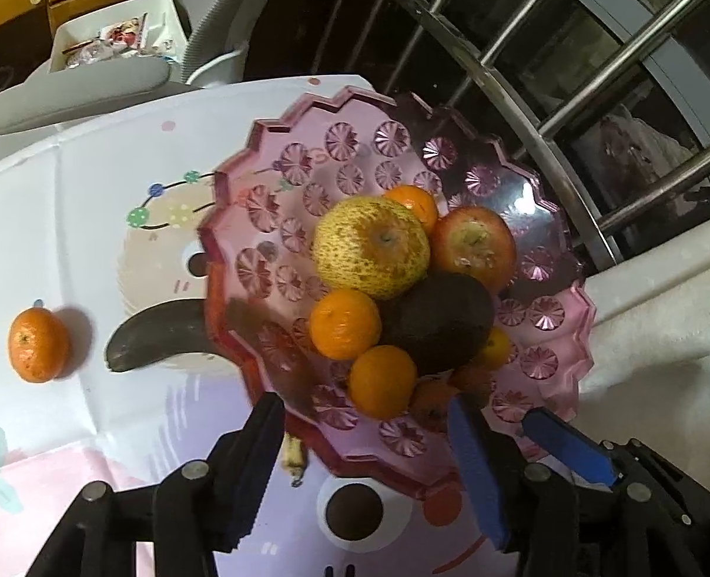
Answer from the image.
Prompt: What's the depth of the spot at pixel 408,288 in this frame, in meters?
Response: Looks like 0.211 m.

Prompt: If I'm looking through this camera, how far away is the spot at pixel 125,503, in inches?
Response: Approximately 2.4 in.

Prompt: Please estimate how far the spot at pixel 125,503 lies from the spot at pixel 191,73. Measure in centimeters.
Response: I get 47.1 cm.

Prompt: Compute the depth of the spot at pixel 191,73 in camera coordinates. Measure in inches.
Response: The camera is 14.4 in from the spot at pixel 191,73.

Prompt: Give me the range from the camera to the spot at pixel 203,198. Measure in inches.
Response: Around 9.7 in.

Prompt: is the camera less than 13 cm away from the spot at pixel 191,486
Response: Yep

